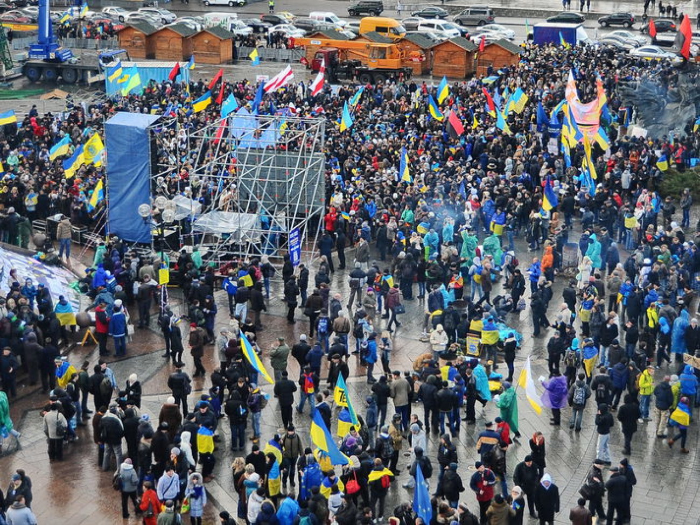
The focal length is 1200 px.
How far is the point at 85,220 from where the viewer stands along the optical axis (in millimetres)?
32156

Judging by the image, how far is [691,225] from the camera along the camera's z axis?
33031 mm

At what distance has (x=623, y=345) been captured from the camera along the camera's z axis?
991 inches

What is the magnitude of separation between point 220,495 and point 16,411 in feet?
17.3

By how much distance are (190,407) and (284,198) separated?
9.90m

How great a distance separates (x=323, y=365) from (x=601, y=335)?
220 inches

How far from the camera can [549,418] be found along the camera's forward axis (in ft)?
72.1

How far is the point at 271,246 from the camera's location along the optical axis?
30.2 metres

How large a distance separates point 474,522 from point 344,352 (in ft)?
20.7

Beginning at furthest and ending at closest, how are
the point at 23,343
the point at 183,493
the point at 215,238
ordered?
1. the point at 215,238
2. the point at 23,343
3. the point at 183,493

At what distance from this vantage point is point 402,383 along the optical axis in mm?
20719

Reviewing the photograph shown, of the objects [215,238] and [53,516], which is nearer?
[53,516]

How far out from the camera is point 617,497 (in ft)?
59.3

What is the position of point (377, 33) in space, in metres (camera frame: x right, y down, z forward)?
(1.29, -10.68, 55.72)

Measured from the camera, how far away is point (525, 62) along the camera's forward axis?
49.5 metres

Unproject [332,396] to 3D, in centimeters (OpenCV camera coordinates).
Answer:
(-33, 254, 2277)

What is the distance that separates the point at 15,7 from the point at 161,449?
60.9 metres

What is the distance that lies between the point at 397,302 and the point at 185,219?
7585 millimetres

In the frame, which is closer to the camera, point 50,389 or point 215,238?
point 50,389

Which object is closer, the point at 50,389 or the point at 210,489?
the point at 210,489

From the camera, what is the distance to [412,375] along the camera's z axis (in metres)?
21.7

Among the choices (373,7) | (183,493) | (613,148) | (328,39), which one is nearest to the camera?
(183,493)

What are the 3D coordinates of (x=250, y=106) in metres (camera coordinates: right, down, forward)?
(-3.43, -5.39, 41.34)
